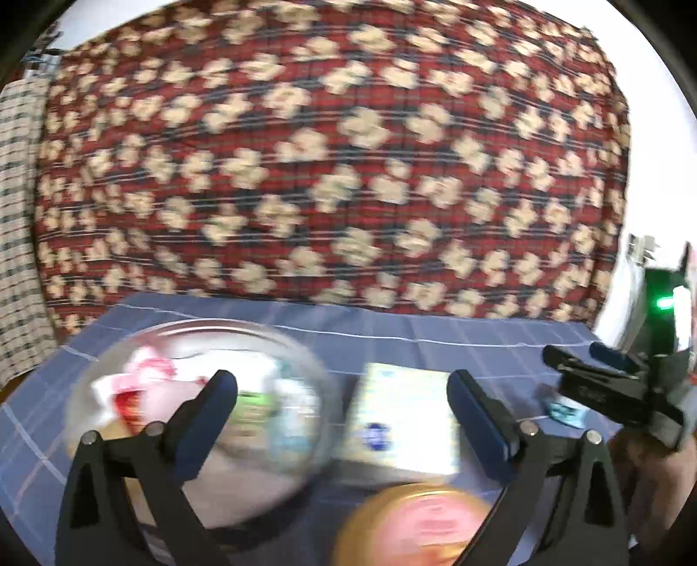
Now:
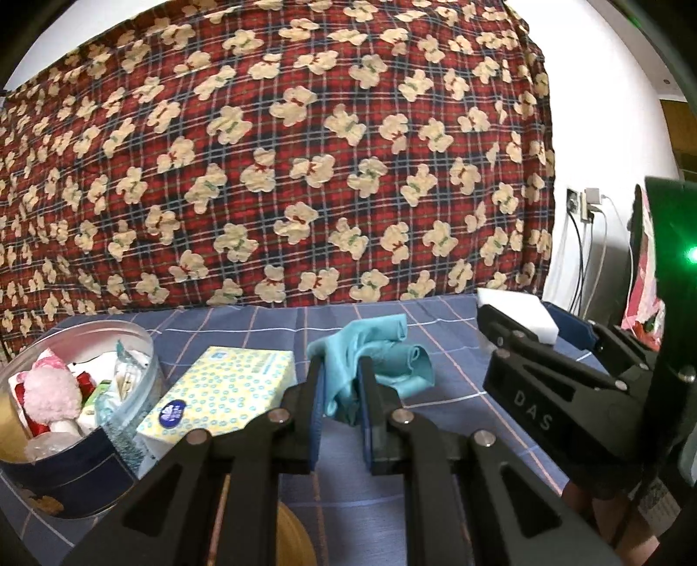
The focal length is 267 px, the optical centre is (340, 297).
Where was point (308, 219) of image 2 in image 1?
[431, 237]
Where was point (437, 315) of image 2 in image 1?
[520, 338]
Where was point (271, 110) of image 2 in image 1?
[406, 122]
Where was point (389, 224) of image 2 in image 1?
[490, 250]
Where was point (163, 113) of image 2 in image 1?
[287, 97]
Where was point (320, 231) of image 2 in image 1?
[436, 248]
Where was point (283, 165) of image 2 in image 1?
[412, 180]
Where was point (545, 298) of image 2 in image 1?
[594, 331]
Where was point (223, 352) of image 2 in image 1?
[389, 371]
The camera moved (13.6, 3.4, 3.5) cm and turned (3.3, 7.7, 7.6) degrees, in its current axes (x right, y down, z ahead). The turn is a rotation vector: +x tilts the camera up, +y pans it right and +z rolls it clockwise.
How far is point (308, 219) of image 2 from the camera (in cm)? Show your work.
In image 1: (431, 237)
Lens distortion: small
Corrected for the turn = (431, 237) rotated by (-3.3, -7.7, -7.6) degrees = (385, 246)
Disparity in x = 385 − 308 = 77 px
Pixels from centre = 385 − 340 = 45 px
Depth = (focal length × move right − pixels from centre × move ahead) ÷ disparity = (267 × 13.6 − 45 × 3.5) ÷ 77 = (3631.2 − 157.5) ÷ 77 = 3473.7 ÷ 77 = 45.1 cm
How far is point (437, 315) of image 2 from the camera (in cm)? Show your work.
In image 1: (520, 338)
Lens distortion: too large to triangulate
Estimated depth ≈ 44.8 cm
